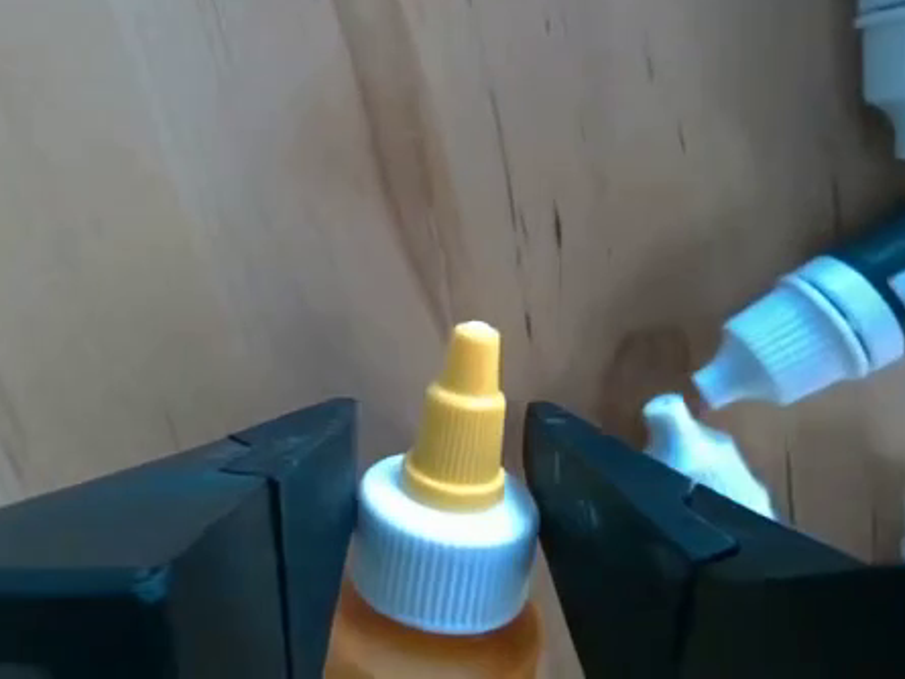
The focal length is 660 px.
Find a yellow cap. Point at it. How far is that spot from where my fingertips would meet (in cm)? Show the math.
Where the fingertips would meet: at (449, 431), depth: about 10.9 cm
Yellow cap: at (452, 476), depth: about 9.2 cm
Forward = object depth - fingertip depth = 9.2 - 10.9 = -1.7 cm
Right of the fingertips: about -0.1 cm
Down from the fingertips: about 0.3 cm
Distance = sqrt(forward^2 + right^2 + down^2) = sqrt((-1.7)^2 + (-0.1)^2 + 0.3^2) = 1.7 cm
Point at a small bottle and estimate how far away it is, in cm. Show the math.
Position in the image: (436, 619)
Edge pixels: (358, 500), (531, 500)
Size in pixels = 531 - 358 = 173 px
Real size: about 2.5 cm
Distance = focal length * real size / size in pixels = 660 * 2.5 / 173 = 9.5 cm
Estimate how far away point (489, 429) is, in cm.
9.2
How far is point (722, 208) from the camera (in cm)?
10.2
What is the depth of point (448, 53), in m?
0.100
